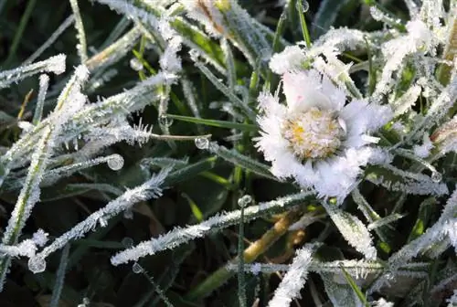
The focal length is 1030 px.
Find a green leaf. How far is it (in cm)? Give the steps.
Position in the image: (216, 122)
Edge pixels: (166, 115), (258, 129)
Size in pixels = sqrt((258 - 166)^2 + (129 - 115)^2) = 93 px
True size ≈ 1.4 cm
Distance from the camera = focal length * true size / size in pixels = 1030 * 1.4 / 93 = 15.5 cm
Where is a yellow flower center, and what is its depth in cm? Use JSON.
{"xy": [313, 133], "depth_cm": 15.1}
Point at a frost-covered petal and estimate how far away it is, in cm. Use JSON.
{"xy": [304, 91], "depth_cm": 15.3}
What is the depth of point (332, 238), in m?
0.167
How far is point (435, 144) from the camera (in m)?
0.153
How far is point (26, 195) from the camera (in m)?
0.155
